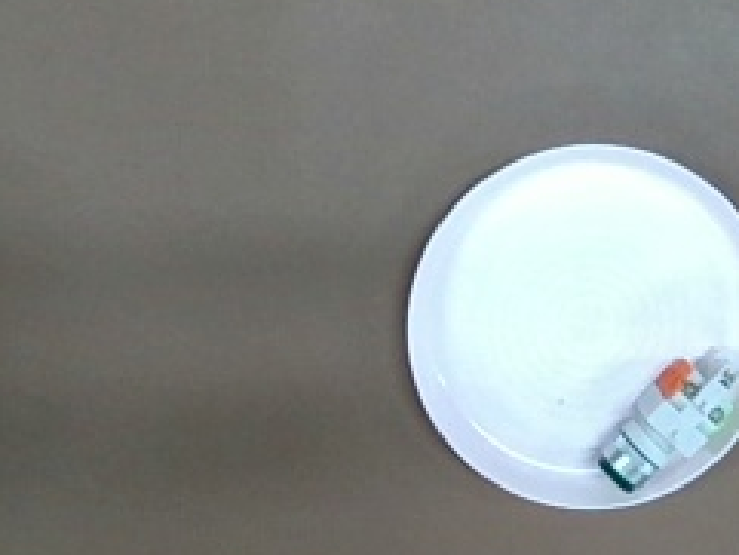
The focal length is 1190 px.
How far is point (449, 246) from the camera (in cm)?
59.8
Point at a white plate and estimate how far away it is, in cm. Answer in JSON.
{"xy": [593, 265], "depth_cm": 60.3}
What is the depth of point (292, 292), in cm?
61.1
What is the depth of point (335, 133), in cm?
60.1
